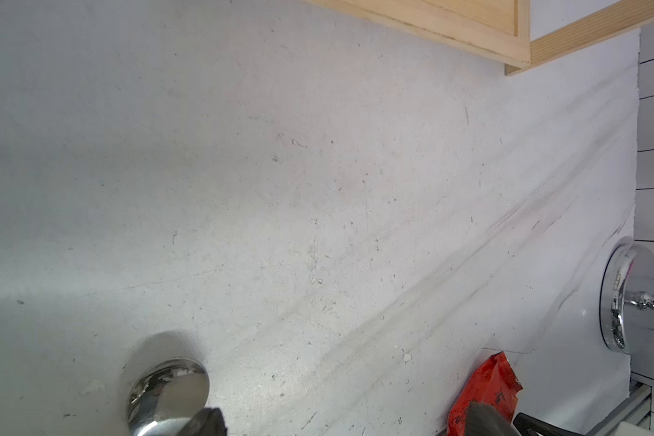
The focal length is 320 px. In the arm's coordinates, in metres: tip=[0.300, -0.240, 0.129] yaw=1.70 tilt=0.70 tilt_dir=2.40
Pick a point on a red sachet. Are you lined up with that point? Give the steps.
Red sachet: pixel (492, 387)
Spot straight below the gripper: (233, 321)
Gap right in the picture ≈ 0.219 m
Gap up in the picture ≈ -0.086 m
Picture right, in the arm's axes = (cos(yaw), sin(yaw)) = (cos(1.70), sin(1.70)) = (-0.129, 0.992)
Picture up, in the arm's axes = (-sin(yaw), cos(yaw)) = (-0.992, -0.129)
Move = gap right × picture right + gap up × picture up = 0.219 × (-0.129, 0.992) + (-0.086) × (-0.992, -0.129) = (0.057, 0.228) m
New position = tip + move = (0.300, -0.240) + (0.057, 0.228) = (0.357, -0.012) m
Length of the move = √(0.057² + 0.228²) = 0.235 m
Lined up (within 0.02 m)? 0.235 ≥ 0.02, so no
